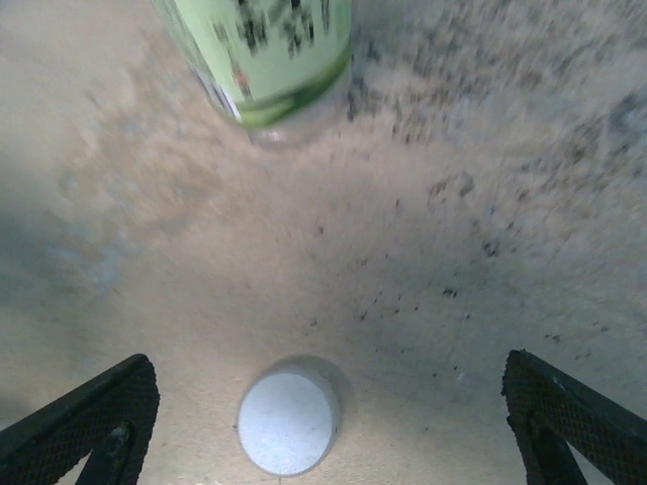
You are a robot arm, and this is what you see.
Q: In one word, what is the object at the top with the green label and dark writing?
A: Bottle
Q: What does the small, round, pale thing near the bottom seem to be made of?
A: Plastic, it seems
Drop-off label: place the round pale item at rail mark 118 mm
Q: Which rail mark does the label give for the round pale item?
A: 118 mm
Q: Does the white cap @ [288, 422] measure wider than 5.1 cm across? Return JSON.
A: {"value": false}
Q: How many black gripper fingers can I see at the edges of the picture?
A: There are two black gripper fingers.
